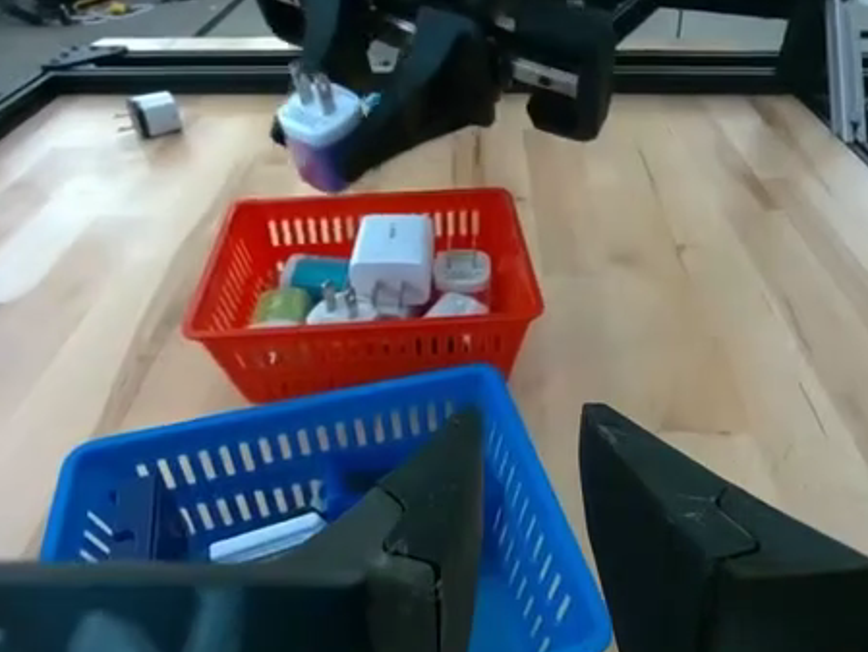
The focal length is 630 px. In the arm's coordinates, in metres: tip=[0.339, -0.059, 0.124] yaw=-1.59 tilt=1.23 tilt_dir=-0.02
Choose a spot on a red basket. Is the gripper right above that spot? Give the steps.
Red basket: pixel (244, 333)
Going straight down, the gripper lands: below the picture
Gap right in the picture ≈ -0.108 m
Gap up in the picture ≈ 0.127 m
Picture right, in the arm's axes = (cos(yaw), sin(yaw)) = (cos(-1.59), sin(-1.59)) = (-0.019, -1.000)
Picture up, in the arm's axes = (-sin(yaw), cos(yaw)) = (1.000, -0.019)
Move = gap right × picture right + gap up × picture up = -0.108 × (-0.019, -1.000) + 0.127 × (1.000, -0.019) = (0.129, 0.106) m
Target = tip + move = (0.339, -0.059) + (0.129, 0.106) = (0.468, 0.047) m
Length of the move = √(0.129² + 0.106²) = 0.167 m
Lined up (within 0.02 m)? 0.167 ≥ 0.02, so no
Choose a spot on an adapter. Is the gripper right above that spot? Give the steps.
Adapter: pixel (321, 124)
Going straight down, the gripper lands: below the picture
Gap right in the picture ≈ -0.072 m
Gap up in the picture ≈ 0.168 m
Picture right, in the arm's axes = (cos(yaw), sin(yaw)) = (cos(-1.59), sin(-1.59)) = (-0.019, -1.000)
Picture up, in the arm's axes = (-sin(yaw), cos(yaw)) = (1.000, -0.019)
Move = gap right × picture right + gap up × picture up = -0.072 × (-0.019, -1.000) + 0.168 × (1.000, -0.019) = (0.169, 0.069) m
Target = tip + move = (0.339, -0.059) + (0.169, 0.069) = (0.508, 0.010) m
Length of the move = √(0.169² + 0.069²) = 0.183 m
Lined up (within 0.02 m)? 0.183 ≥ 0.02, so no
